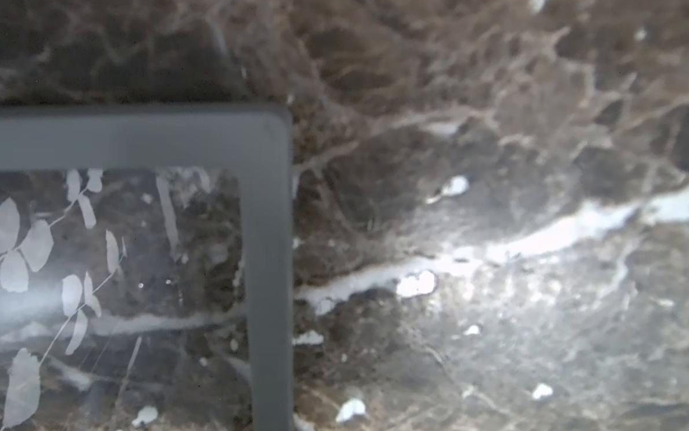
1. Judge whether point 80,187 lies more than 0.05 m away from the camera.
Yes
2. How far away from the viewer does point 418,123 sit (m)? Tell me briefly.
Maybe 0.076 m.
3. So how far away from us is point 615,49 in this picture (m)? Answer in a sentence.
It's roughly 0.076 m from the lens.
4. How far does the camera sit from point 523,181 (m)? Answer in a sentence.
I'd estimate 0.081 m.
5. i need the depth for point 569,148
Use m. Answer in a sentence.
I'd estimate 0.080 m.
